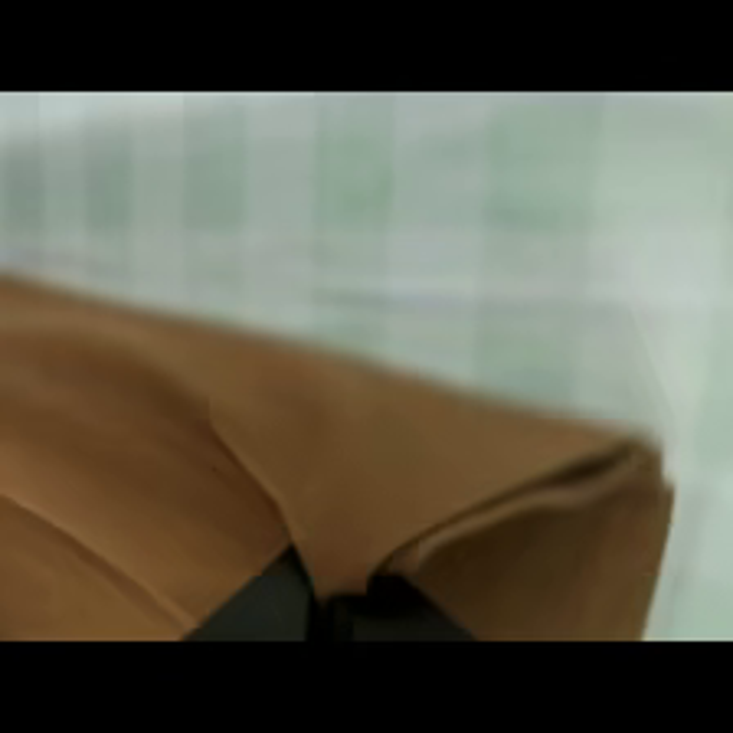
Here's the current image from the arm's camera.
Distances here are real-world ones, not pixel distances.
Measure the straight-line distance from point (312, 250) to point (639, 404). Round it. roughly 15 centimetres
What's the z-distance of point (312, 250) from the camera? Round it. roughly 32 centimetres
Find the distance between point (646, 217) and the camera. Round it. roughly 24 centimetres
